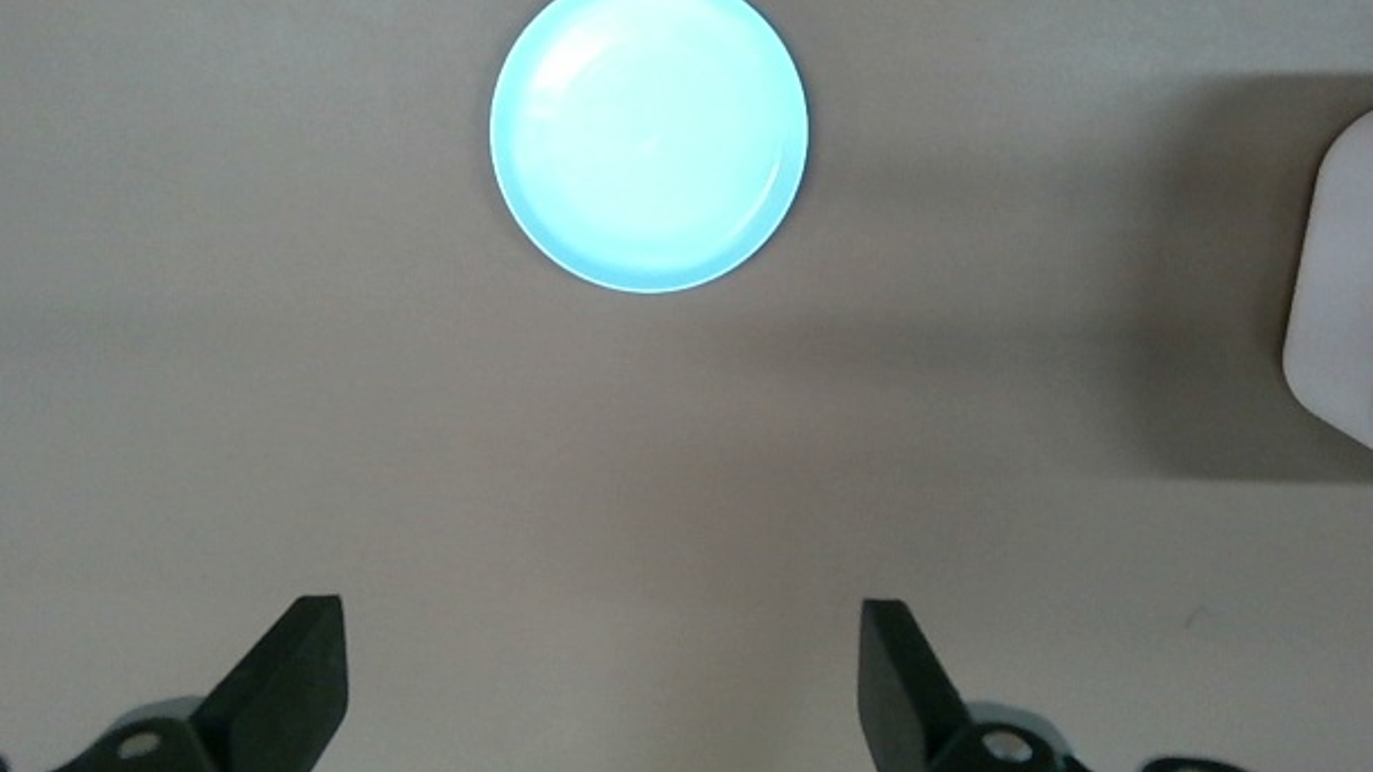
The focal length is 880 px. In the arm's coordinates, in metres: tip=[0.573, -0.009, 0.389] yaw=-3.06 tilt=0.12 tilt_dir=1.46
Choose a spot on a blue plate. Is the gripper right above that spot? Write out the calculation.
Blue plate: at (646, 113)
Going straight down, the gripper lands at: (654, 291)
Error right in the image ≈ -0.002 m
Error up in the image ≈ 0.106 m
Image right, in the arm's axes = (cos(yaw), sin(yaw)) = (cos(-3.06), sin(-3.06)) = (-0.997, -0.082)
Image up, in the arm's axes = (-sin(yaw), cos(yaw)) = (0.082, -0.997)
Move = error right * image right + error up * image up = -0.002 * (-0.997, -0.082) + 0.106 * (0.082, -0.997) = (0.011, -0.106) m
New position = tip + move = (0.573, -0.009) + (0.011, -0.106) = (0.584, -0.115) m
Distance to move = sqrt(0.011^2 + (-0.106)^2) = 0.107 m
Lined up (within 0.02 m)? 0.107 >= 0.02, so no
